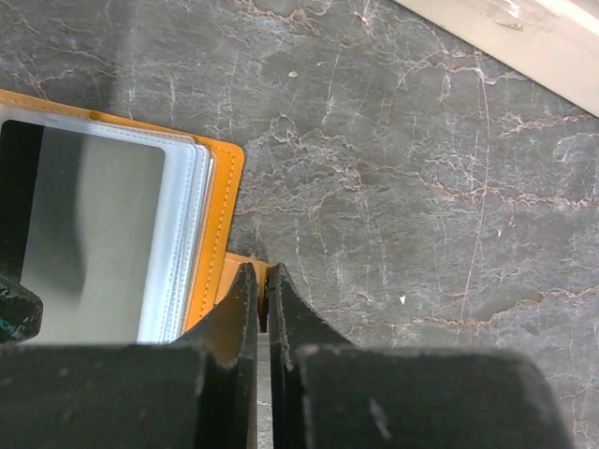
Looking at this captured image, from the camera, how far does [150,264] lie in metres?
0.146

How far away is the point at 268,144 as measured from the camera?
16.3 cm

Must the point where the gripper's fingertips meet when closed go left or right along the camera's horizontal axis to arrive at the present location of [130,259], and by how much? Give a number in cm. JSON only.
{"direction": "left", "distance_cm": 4.9}

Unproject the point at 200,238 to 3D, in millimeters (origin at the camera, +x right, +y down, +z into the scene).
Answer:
(-38, 6, 153)

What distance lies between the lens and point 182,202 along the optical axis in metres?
0.147

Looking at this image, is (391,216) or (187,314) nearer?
(187,314)

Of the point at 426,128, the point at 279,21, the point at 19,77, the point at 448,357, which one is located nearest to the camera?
the point at 448,357

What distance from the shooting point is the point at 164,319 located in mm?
151

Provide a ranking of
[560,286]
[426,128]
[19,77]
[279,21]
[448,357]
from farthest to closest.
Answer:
[560,286] > [426,128] > [279,21] > [19,77] > [448,357]

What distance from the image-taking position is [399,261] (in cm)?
18.5

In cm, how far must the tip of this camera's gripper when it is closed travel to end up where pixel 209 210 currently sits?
3.2

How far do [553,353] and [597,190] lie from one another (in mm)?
85

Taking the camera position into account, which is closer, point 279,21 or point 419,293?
point 279,21

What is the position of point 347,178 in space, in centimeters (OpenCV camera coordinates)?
(2.0, -2.0, 17.4)

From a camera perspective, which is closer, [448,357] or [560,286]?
[448,357]

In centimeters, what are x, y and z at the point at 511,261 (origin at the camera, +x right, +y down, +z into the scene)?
(10.2, 1.8, 20.2)

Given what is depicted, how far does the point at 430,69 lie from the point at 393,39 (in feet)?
0.068

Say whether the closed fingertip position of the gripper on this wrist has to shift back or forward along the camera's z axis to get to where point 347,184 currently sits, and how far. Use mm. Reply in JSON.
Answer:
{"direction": "forward", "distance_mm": 26}

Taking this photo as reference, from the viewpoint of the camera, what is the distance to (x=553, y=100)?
198 millimetres

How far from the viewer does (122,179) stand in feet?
0.461

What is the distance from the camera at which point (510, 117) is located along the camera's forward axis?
0.632 ft

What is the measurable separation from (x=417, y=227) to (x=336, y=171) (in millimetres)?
46

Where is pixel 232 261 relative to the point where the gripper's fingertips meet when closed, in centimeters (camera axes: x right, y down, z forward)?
(-1.4, -0.2, 1.3)

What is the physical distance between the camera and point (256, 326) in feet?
0.303

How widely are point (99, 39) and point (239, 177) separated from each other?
0.071 m

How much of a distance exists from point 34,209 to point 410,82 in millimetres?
156

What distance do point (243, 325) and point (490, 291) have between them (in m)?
0.154
